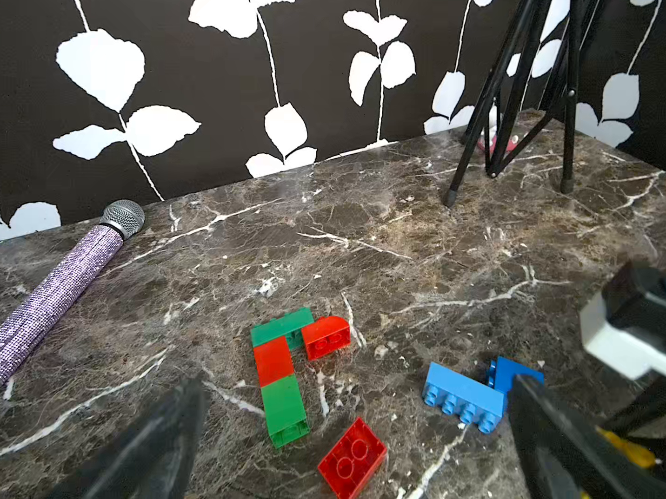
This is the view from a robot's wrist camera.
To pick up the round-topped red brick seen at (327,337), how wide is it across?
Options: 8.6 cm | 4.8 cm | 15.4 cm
4.8 cm
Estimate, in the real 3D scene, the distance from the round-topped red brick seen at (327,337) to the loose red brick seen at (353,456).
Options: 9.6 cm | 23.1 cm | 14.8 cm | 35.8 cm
9.6 cm
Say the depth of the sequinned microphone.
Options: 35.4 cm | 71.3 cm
35.4 cm
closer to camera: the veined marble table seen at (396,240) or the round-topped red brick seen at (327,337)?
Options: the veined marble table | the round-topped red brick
the round-topped red brick
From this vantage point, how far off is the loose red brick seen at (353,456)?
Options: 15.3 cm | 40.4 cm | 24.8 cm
24.8 cm
